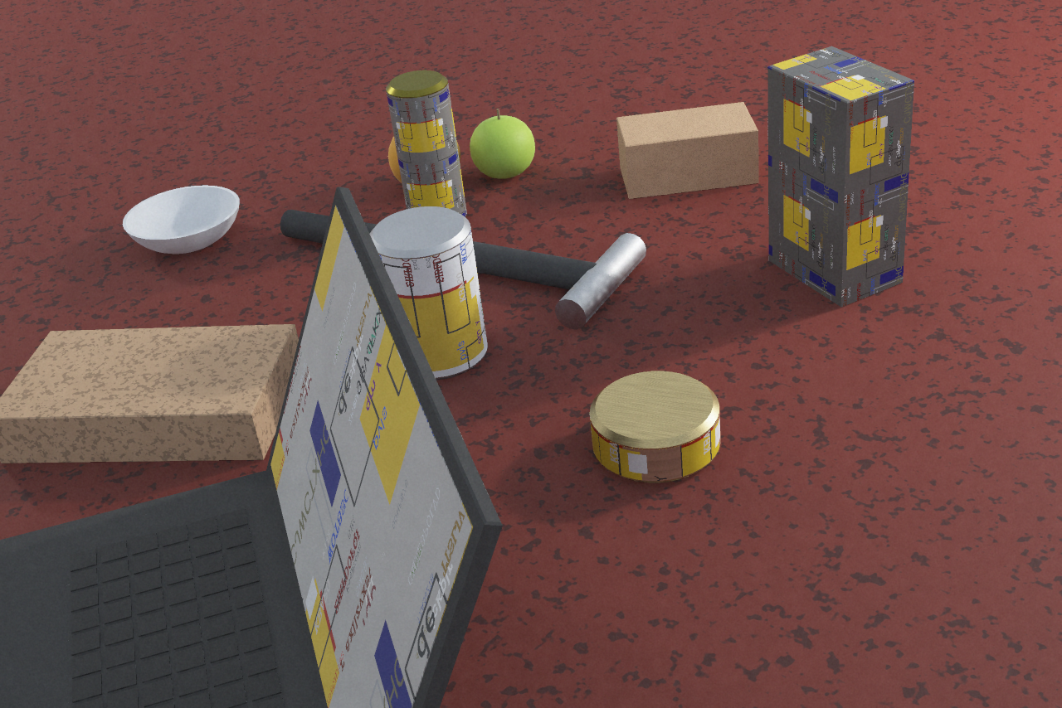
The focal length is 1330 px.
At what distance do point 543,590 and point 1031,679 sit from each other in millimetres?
272

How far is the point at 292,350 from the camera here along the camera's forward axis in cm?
98.8

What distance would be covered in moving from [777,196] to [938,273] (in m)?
0.139

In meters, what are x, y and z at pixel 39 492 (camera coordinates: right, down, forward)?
(-0.339, 0.095, 0.919)

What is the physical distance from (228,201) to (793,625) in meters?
0.709

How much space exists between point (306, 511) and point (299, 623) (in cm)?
6.5

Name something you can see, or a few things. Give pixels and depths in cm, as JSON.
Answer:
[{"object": "bowl", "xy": [182, 219], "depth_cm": 124.1}]

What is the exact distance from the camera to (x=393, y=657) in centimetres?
61.1

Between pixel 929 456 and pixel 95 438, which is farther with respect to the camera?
pixel 95 438

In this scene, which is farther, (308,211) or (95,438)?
(308,211)

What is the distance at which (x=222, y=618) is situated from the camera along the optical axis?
77.5cm

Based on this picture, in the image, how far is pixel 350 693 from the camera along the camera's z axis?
0.665 meters

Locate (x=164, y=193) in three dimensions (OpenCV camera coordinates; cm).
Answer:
(-34.1, -14.9, 123.8)

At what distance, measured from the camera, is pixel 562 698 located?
71.5 cm

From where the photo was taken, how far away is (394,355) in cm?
66.2

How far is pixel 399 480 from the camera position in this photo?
24.89 inches

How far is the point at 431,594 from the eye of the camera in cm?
57.4
